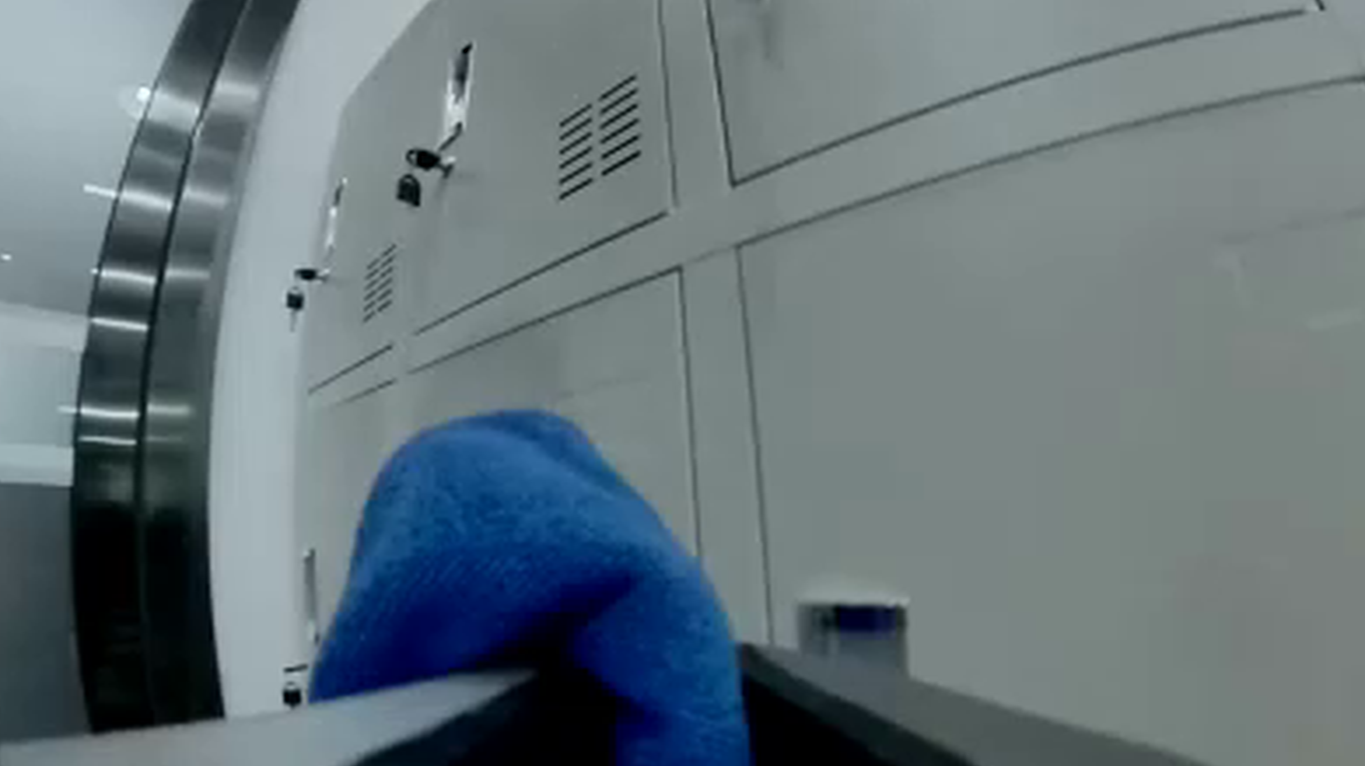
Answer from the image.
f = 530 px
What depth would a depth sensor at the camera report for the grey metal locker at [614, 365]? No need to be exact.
0.26 metres.
